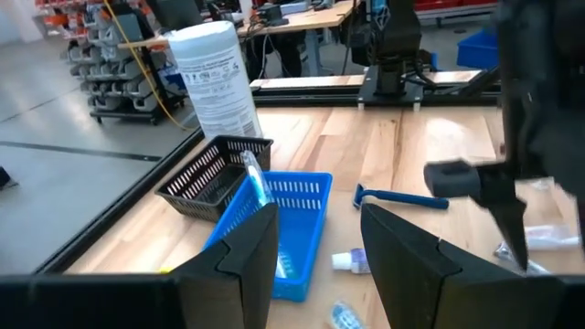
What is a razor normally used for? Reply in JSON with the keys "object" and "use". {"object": "razor", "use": "shaving hair"}
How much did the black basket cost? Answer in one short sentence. I can't tell its price from the photo.
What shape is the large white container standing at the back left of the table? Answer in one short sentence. It is roughly cylindrical.
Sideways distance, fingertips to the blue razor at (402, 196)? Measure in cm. 12.5 cm right
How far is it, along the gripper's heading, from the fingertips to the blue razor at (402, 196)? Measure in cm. 24.3 cm
